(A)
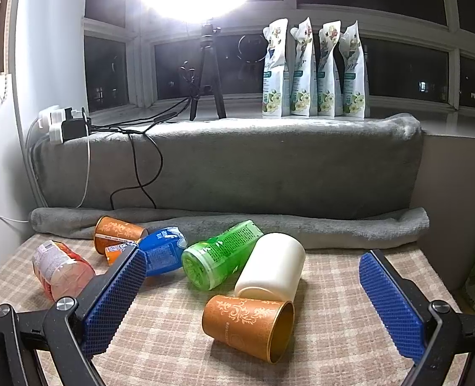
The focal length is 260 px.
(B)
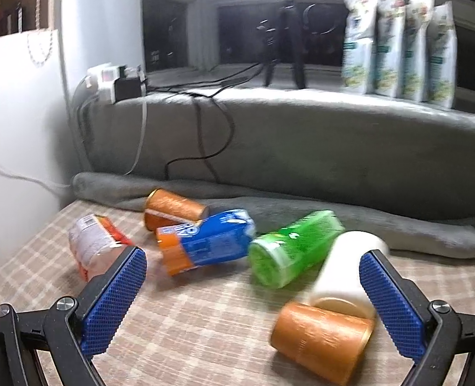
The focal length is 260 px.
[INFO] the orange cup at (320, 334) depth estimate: 0.183 meters.
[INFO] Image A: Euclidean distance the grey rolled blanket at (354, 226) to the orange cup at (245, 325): 0.248 meters.
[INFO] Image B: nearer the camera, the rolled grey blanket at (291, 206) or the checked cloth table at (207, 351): The checked cloth table.
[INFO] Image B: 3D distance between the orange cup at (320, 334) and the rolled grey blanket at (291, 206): 0.210 meters.
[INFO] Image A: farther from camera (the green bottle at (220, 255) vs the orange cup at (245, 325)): The green bottle.
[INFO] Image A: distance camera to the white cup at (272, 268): 0.286 meters.
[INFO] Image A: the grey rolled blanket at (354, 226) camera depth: 0.381 meters.
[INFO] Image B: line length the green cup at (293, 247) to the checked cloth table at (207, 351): 0.149 meters.
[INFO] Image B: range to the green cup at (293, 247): 0.282 meters.
